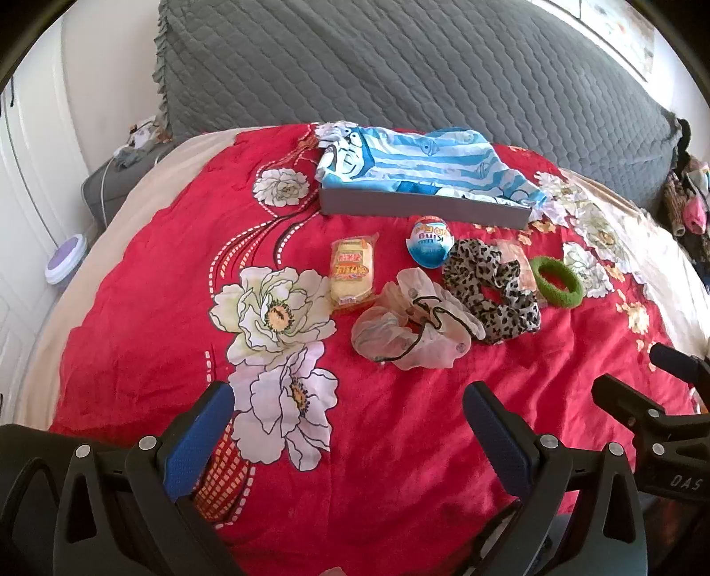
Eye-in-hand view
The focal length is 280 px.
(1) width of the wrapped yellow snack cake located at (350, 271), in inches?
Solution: About 1.6 inches.
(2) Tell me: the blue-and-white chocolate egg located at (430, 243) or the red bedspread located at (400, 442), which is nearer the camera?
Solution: That's the red bedspread.
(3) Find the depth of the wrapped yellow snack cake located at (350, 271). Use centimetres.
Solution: Estimated at 25.1 centimetres.
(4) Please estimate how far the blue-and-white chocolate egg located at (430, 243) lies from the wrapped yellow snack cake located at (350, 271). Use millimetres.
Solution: Straight line: 89 millimetres.
